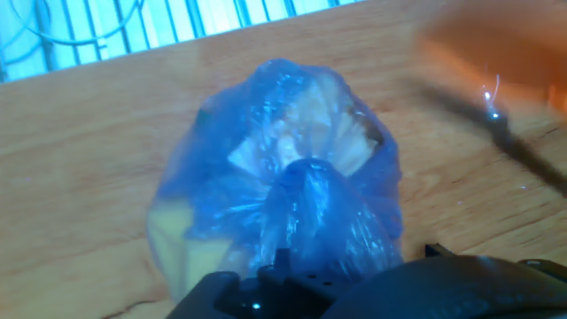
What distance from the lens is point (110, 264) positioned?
1.137 ft

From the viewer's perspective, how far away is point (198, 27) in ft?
1.257

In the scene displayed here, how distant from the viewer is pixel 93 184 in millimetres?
354

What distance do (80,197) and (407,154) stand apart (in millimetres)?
298

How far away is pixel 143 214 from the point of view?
0.354m

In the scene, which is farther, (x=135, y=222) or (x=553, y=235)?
(x=553, y=235)

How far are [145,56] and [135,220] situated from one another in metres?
0.150

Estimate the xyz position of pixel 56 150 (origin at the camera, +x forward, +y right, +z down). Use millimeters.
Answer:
(355, -205, -10)

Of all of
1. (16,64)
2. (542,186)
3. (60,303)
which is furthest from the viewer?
(542,186)

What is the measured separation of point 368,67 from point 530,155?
178mm

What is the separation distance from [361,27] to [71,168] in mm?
298

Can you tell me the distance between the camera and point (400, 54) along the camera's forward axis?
393mm

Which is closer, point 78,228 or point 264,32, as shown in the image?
point 78,228

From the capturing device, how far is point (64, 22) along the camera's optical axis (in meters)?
0.371

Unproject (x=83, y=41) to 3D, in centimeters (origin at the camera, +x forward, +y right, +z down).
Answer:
(37.2, -19.0, -11.1)

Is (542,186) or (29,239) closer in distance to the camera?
(29,239)

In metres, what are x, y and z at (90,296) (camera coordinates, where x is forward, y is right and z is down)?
(0.342, -0.169, 0.115)

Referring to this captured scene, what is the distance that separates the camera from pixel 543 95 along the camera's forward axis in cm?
40.0

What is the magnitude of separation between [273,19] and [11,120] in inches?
9.97

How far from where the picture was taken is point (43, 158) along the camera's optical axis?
353 mm

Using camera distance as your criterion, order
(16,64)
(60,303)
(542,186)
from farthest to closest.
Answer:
(542,186)
(16,64)
(60,303)

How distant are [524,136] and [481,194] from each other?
0.074 meters

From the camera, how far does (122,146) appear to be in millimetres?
360
